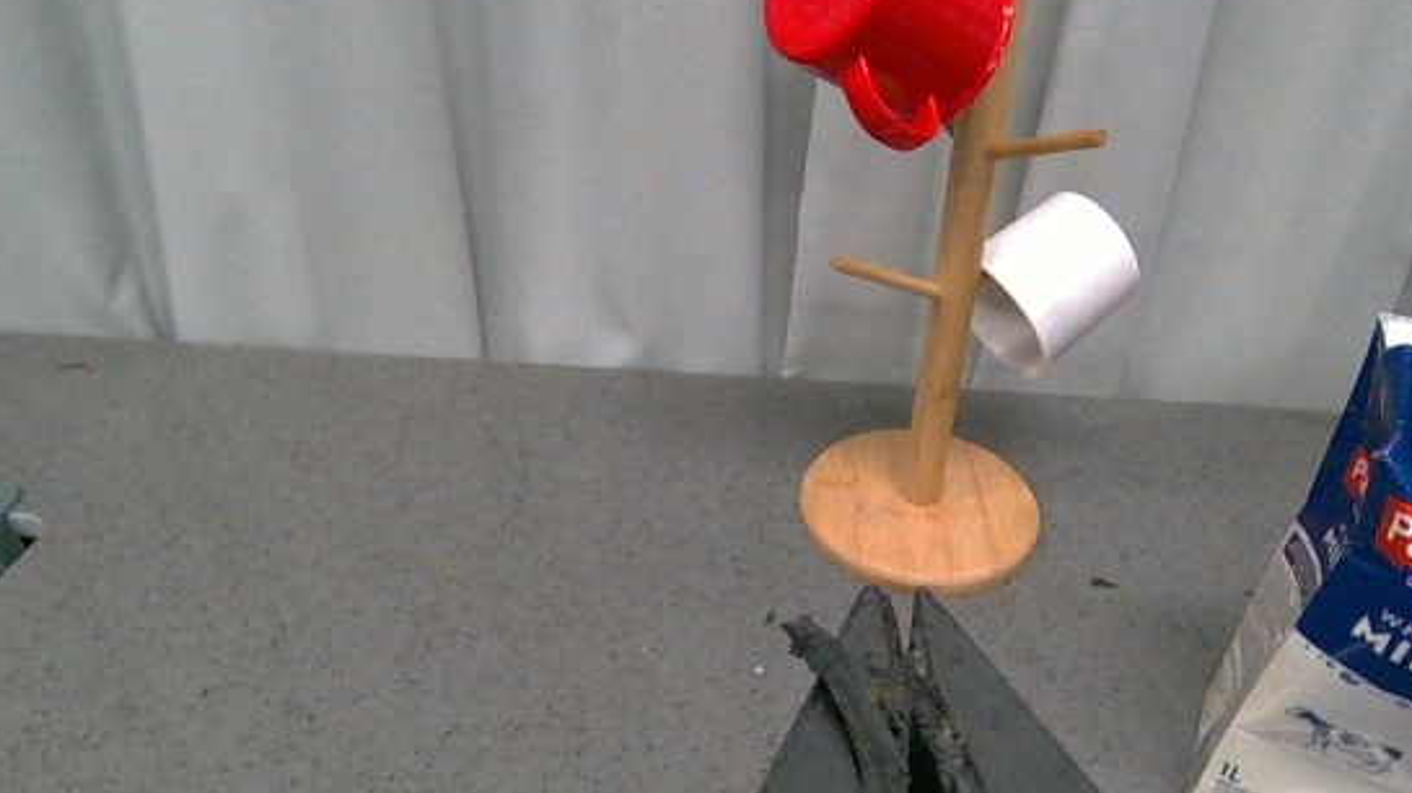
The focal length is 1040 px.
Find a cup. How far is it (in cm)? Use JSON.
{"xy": [1060, 265], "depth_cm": 48.5}
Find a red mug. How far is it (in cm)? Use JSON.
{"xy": [887, 6], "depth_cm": 36.0}
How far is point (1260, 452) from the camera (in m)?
0.651
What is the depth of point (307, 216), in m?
0.628
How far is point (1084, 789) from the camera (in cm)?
7.2
